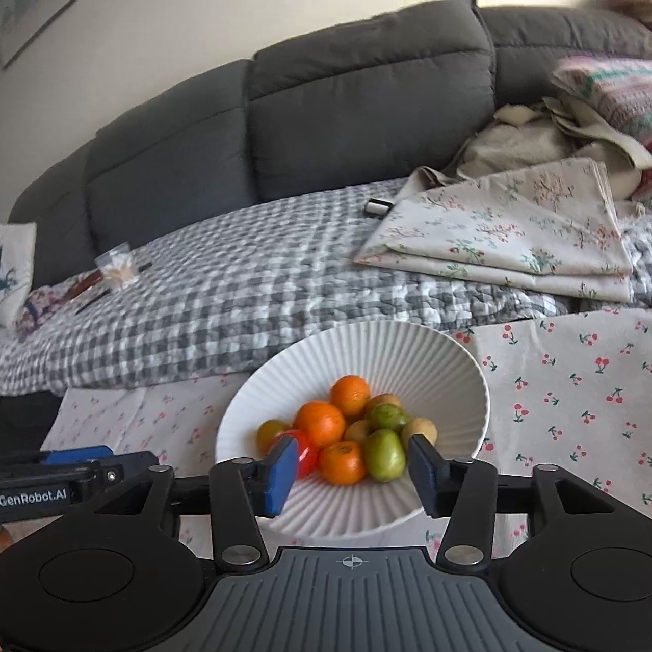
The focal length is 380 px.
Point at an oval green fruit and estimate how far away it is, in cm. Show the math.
Pixel: (385, 459)
Edges: (376, 430), (392, 480)
Size in pixels = √((392 − 376)² + (480 − 430)²) = 52 px
True size ≈ 3.5 cm
Distance = focal length × true size / size in pixels = 380 × 3.5 / 52 = 25.6 cm
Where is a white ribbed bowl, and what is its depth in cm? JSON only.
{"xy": [413, 362], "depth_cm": 32.7}
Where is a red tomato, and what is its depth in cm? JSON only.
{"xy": [308, 454], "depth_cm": 26.1}
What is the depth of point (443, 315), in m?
0.366
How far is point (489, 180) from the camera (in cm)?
47.1
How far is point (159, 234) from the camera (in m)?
0.893
